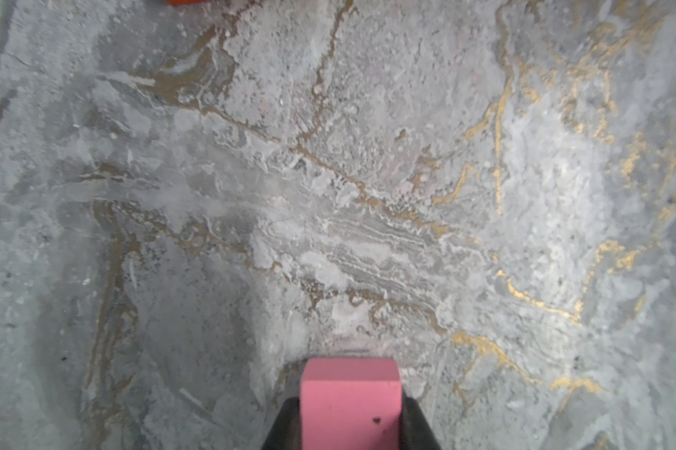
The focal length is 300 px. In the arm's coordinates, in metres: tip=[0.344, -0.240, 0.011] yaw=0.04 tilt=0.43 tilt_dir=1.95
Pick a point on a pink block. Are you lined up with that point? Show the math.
Pink block: at (349, 433)
Spot straight below the gripper: (354, 416)
Offset right in the image ≈ 0.000 m
Offset up in the image ≈ 0.004 m
Image right, in the arm's axes = (cos(yaw), sin(yaw)) = (cos(0.04), sin(0.04)) = (0.999, 0.040)
Image up, in the arm's axes = (-sin(yaw), cos(yaw)) = (-0.040, 0.999)
Move = offset right × image right + offset up × image up = 0.000 × (0.999, 0.040) + 0.004 × (-0.040, 0.999) = (0.000, 0.004) m
New position = tip + move = (0.344, -0.240) + (0.000, 0.004) = (0.344, -0.236) m
Distance to move = √(0.000² + 0.004²) = 0.004 m
Lined up (within 0.02 m)? 0.004 < 0.02, so yes
